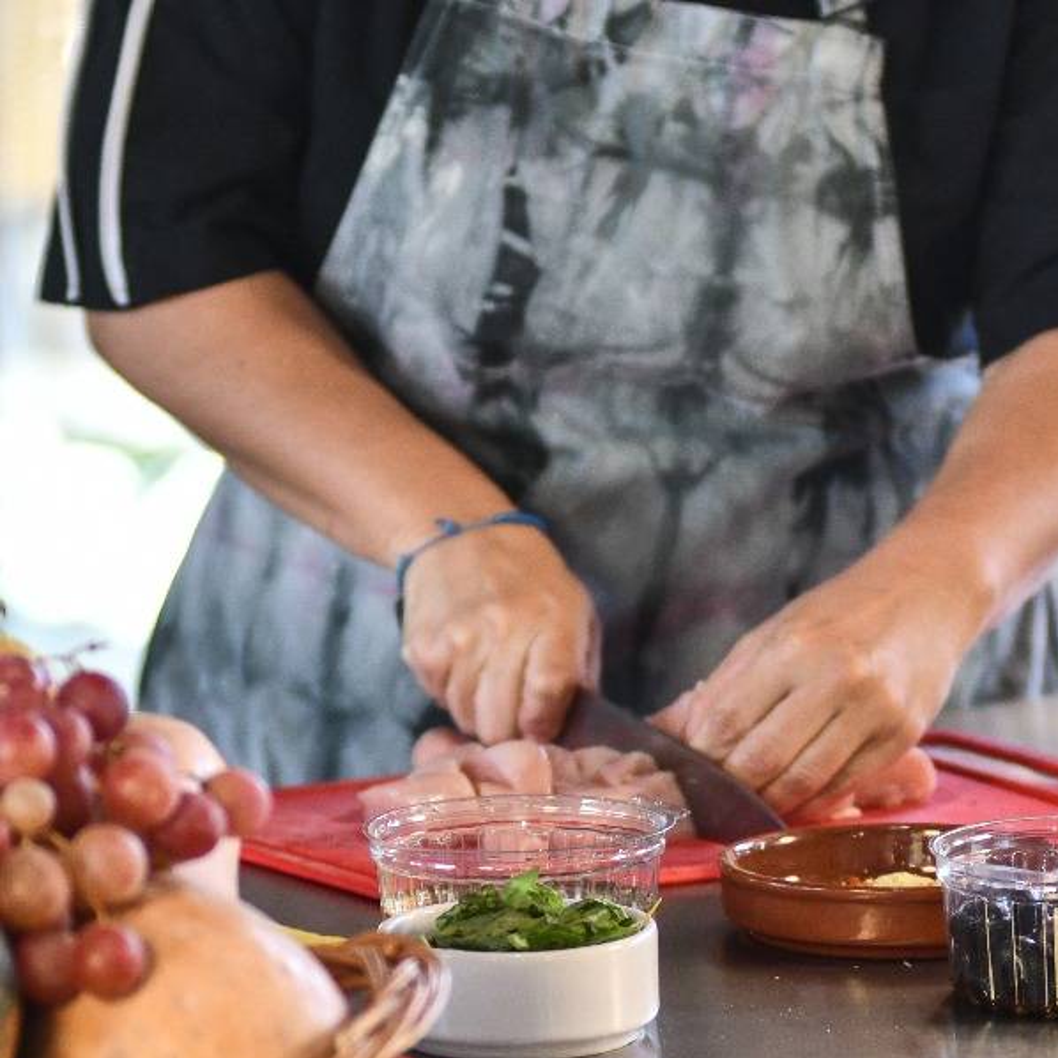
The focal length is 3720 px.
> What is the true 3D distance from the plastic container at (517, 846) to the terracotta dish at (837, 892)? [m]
My estimate is 0.143 metres.
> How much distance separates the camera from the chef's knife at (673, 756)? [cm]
I'd estimate 175.7 centimetres.
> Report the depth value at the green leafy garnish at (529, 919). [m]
Depth: 1.383 metres.
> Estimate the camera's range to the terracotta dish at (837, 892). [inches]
Around 58.9 inches.
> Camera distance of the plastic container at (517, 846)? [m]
Roughly 1.552 metres.
